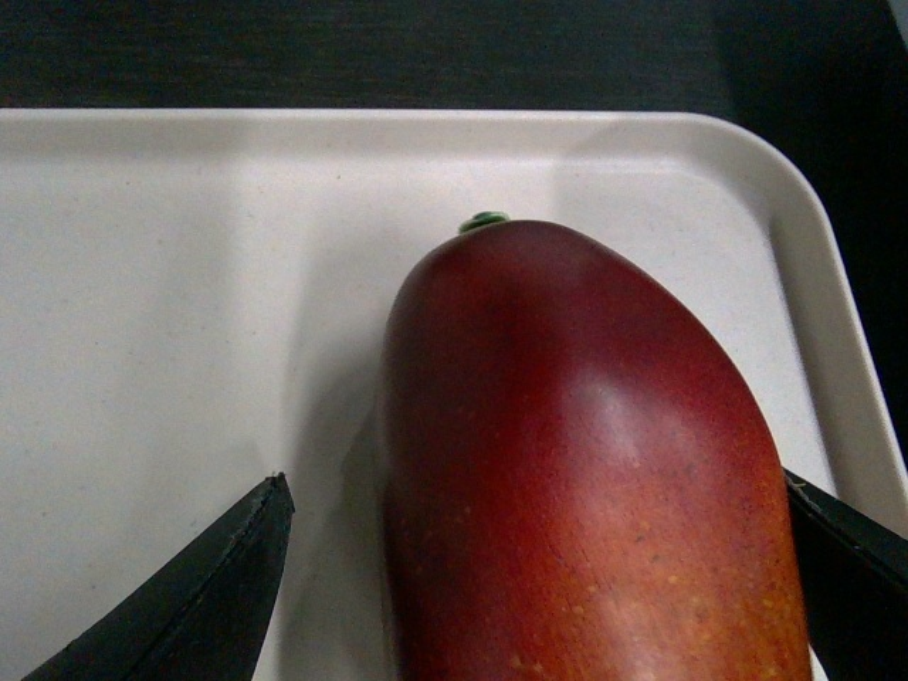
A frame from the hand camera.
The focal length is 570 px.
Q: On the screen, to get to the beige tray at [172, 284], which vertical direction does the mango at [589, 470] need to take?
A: Up
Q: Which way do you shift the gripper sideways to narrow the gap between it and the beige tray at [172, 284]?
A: Left
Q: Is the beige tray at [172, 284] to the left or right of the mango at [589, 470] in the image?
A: Left
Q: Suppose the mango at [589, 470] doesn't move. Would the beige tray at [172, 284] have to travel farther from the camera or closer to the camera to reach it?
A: Closer
